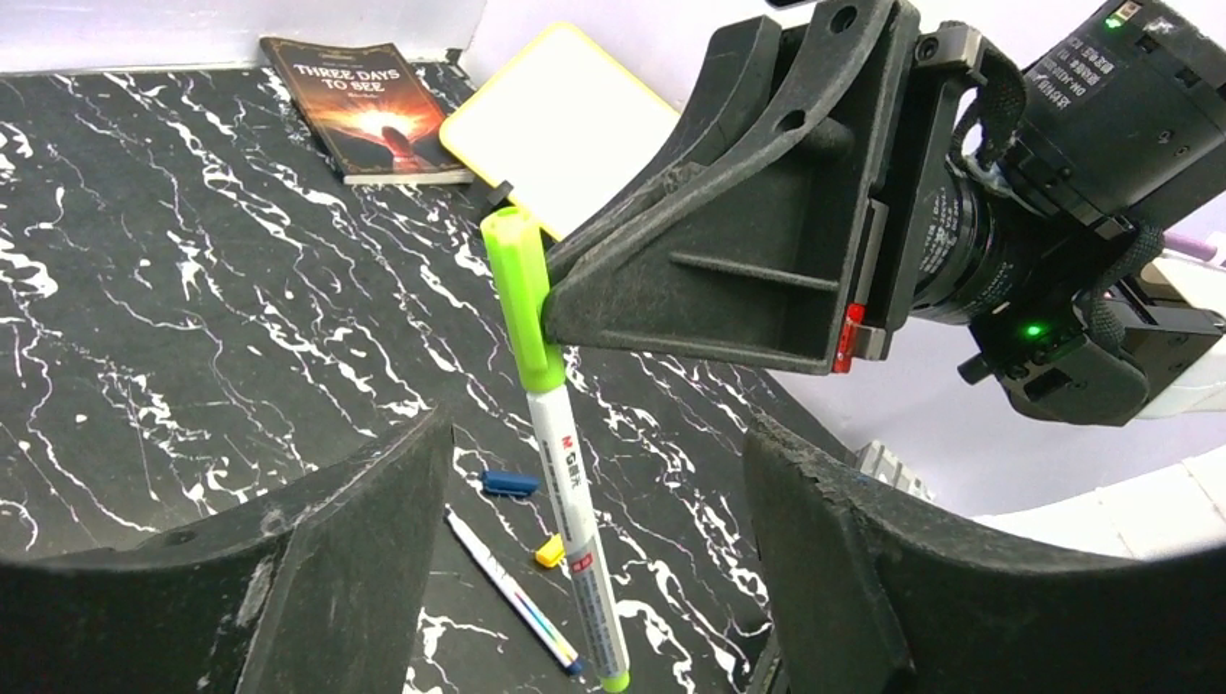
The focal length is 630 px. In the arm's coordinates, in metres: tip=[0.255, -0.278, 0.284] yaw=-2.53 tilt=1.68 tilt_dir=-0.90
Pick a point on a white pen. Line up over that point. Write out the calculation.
White pen: pixel (567, 477)
Going straight down, the gripper lands at: (572, 454)
Gap right in the picture: about 0.001 m
Gap up in the picture: about -0.003 m
Picture right, in the arm's axes = (cos(yaw), sin(yaw)) = (cos(-2.53), sin(-2.53)) = (-0.819, -0.574)
Picture up, in the arm's axes = (-sin(yaw), cos(yaw)) = (0.574, -0.819)
Move = gap right * picture right + gap up * picture up = 0.001 * (-0.819, -0.574) + (-0.003) * (0.574, -0.819) = (-0.003, 0.002) m
Goal = tip + move = (0.255, -0.278) + (-0.003, 0.002) = (0.252, -0.276) m
Length of the move = sqrt((-0.003)^2 + 0.002^2) = 0.004 m
Already lined up (within 0.02 m)? 0.004 < 0.02, so yes
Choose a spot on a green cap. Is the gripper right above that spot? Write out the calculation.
Green cap: pixel (518, 297)
Going straight down, the gripper lands at: (572, 454)
Gap right in the picture: about -0.030 m
Gap up in the picture: about 0.011 m
Picture right, in the arm's axes = (cos(yaw), sin(yaw)) = (cos(-2.53), sin(-2.53)) = (-0.819, -0.574)
Picture up, in the arm's axes = (-sin(yaw), cos(yaw)) = (0.574, -0.819)
Move = gap right * picture right + gap up * picture up = -0.030 * (-0.819, -0.574) + 0.011 * (0.574, -0.819) = (0.031, 0.008) m
Goal = tip + move = (0.255, -0.278) + (0.031, 0.008) = (0.286, -0.270) m
Length of the move = sqrt(0.031^2 + 0.008^2) = 0.032 m
Lined up (within 0.02 m)? 0.032 >= 0.02, so no
